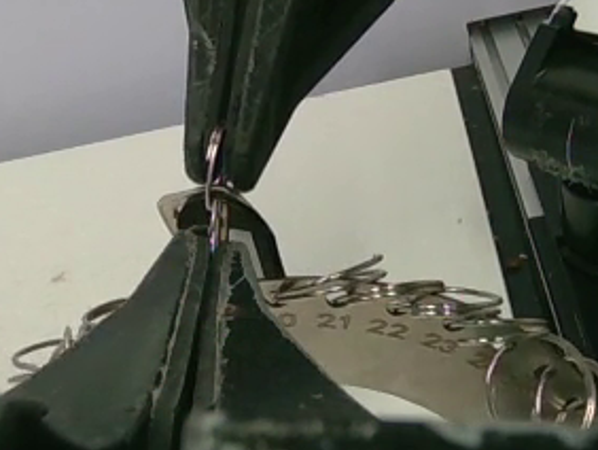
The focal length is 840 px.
Compare the depth of the spot at pixel (444, 52) and the spot at pixel (285, 81); which is closer to the camera?
=> the spot at pixel (285, 81)
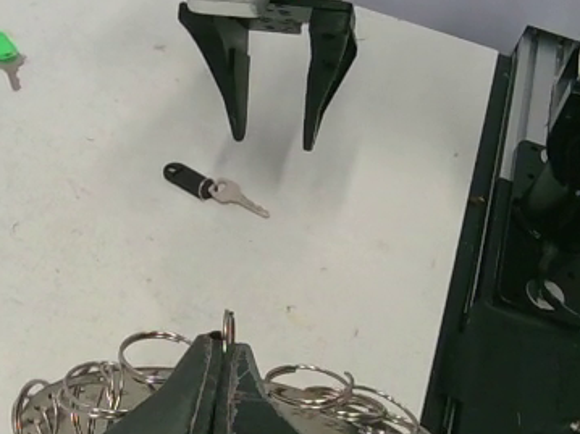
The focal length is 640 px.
Compare the depth of the spot at pixel (49, 199) and the spot at pixel (332, 68); which is closer to the camera?
=> the spot at pixel (332, 68)
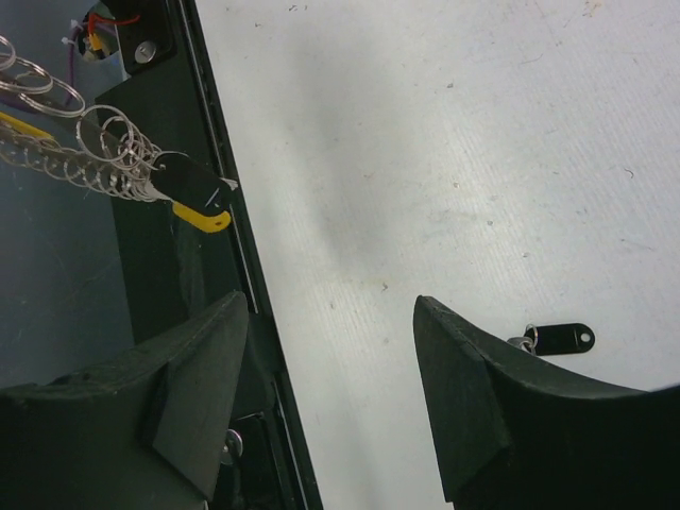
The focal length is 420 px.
Compare the depth of the spot at pixel (103, 255) and the spot at pixel (270, 458); which is closer to the camera?
=> the spot at pixel (270, 458)
